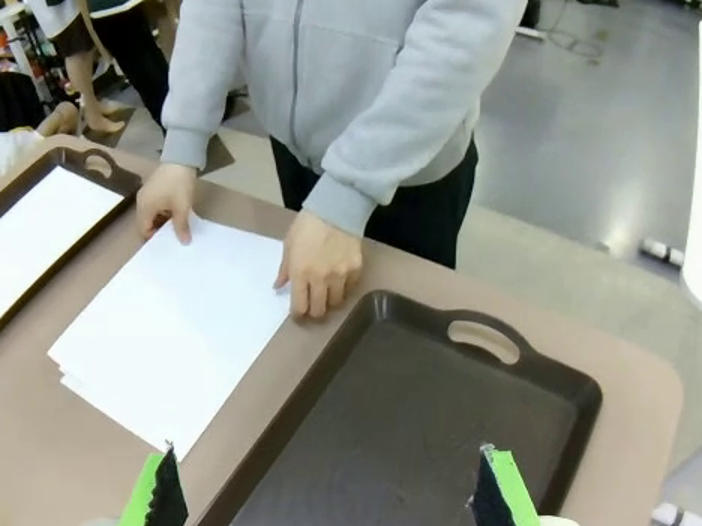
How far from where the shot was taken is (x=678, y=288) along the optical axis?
5.627 feet

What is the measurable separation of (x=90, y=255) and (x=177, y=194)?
17.6 centimetres

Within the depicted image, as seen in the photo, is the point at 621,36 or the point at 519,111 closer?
the point at 519,111

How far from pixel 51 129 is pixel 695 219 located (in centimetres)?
266.2

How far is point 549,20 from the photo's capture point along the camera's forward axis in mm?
3185

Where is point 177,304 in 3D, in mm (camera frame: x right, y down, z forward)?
(-219, 52, 662)

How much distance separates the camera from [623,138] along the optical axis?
2.30 meters

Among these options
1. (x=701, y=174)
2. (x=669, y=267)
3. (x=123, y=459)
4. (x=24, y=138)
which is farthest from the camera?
(x=24, y=138)

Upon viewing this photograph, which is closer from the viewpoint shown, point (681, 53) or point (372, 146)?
point (372, 146)

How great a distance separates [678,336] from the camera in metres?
1.59

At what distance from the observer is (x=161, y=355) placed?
0.61m

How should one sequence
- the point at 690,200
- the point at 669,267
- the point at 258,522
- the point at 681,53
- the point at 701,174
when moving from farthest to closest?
the point at 681,53 > the point at 690,200 > the point at 669,267 > the point at 701,174 > the point at 258,522

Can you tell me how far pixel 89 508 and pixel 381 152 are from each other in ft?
1.63

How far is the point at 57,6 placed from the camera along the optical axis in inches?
71.25

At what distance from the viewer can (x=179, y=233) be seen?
2.361ft

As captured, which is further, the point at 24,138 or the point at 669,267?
the point at 24,138

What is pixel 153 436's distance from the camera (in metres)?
0.54

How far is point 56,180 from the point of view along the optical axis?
2.851 feet

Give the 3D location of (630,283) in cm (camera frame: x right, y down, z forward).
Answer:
(99.1, 6.0, 174.4)

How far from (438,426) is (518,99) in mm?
2351

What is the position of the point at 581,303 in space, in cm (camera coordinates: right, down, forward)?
(77.5, 12.6, 170.8)

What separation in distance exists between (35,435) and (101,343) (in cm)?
14.6

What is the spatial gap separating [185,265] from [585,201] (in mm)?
1780
